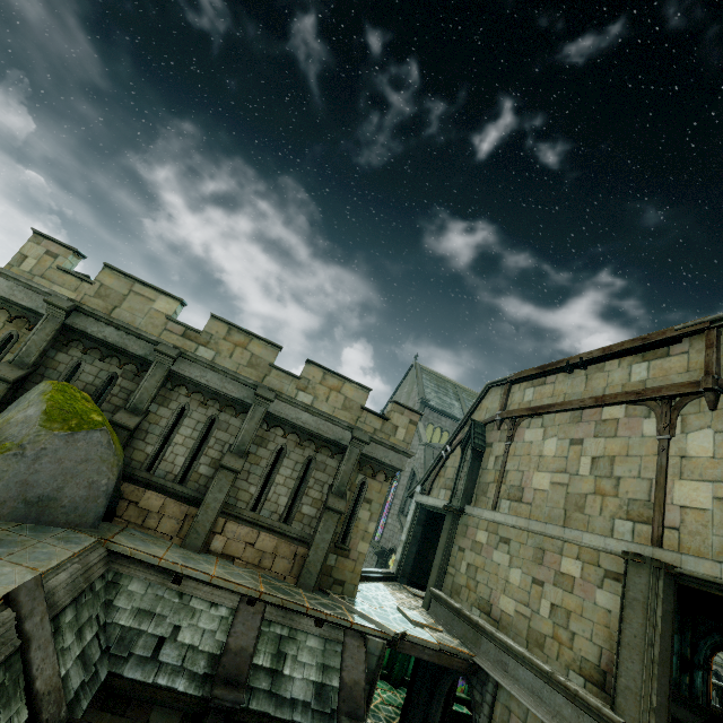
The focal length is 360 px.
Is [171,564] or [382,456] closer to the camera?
[171,564]

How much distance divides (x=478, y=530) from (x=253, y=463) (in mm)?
8665

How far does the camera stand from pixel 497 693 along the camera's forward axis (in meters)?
9.50

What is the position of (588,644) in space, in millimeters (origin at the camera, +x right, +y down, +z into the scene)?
(5326, 6654, 8500)

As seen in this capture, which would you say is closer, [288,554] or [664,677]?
[664,677]

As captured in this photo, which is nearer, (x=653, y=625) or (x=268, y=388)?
(x=653, y=625)

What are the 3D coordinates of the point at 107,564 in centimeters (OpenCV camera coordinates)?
(-584, 467, 833)

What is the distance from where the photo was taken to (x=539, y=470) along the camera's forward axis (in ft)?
41.3

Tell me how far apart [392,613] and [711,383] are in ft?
35.7

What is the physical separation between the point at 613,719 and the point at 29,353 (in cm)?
1632

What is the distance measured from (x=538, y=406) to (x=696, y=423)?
5.18 m

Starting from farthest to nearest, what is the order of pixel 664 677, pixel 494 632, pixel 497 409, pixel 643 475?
pixel 497 409, pixel 494 632, pixel 643 475, pixel 664 677

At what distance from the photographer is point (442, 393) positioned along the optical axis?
4194cm

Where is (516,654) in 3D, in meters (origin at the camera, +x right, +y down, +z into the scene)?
(4.07, 7.68, 9.48)

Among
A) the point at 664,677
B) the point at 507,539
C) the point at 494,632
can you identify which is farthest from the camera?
the point at 507,539

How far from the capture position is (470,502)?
596 inches

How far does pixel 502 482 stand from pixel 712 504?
6759 millimetres

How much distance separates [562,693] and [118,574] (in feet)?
34.4

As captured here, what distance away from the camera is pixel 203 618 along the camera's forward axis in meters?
8.49

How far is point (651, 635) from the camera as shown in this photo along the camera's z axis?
732cm

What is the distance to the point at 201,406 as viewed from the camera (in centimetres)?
1150

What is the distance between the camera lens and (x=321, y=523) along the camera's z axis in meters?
11.3

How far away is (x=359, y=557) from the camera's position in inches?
470
